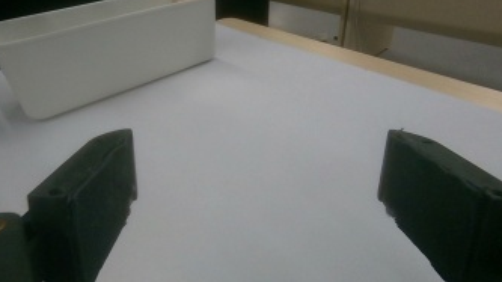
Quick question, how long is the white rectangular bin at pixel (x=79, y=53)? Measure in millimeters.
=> Maybe 254 millimeters.
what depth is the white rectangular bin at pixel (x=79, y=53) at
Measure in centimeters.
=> About 35.6 centimeters from the camera.
